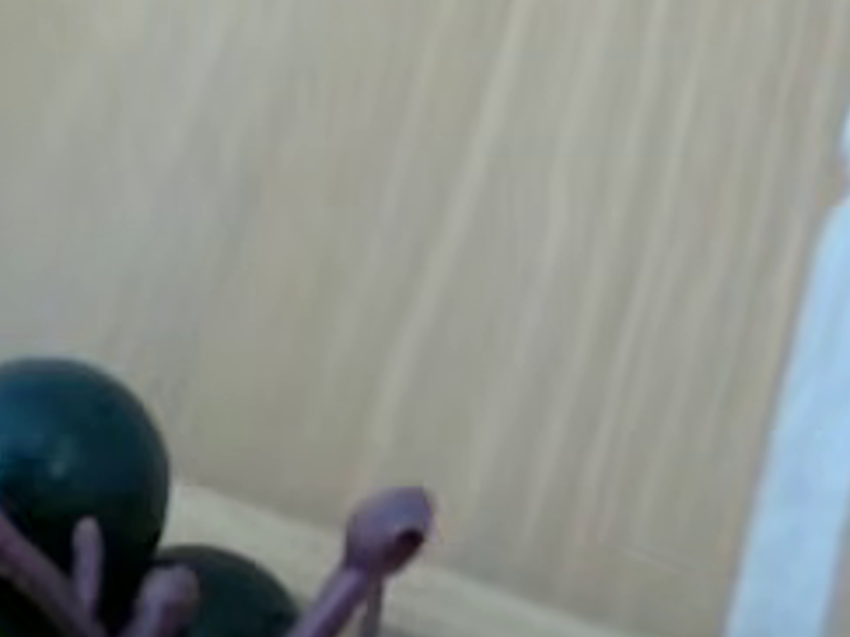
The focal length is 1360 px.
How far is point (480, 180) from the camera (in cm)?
19.9
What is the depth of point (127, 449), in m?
0.114
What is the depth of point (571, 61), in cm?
20.3
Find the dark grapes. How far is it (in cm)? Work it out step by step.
Position in the image: (54, 453)
Opposite edges: (15, 524), (121, 385)
Size in pixels = √((121 - 15)² + (524 - 385)²) = 175 px
Real size ≈ 1.5 cm
Distance = focal length × real size / size in pixels = 1360 × 1.5 / 175 = 11.7 cm
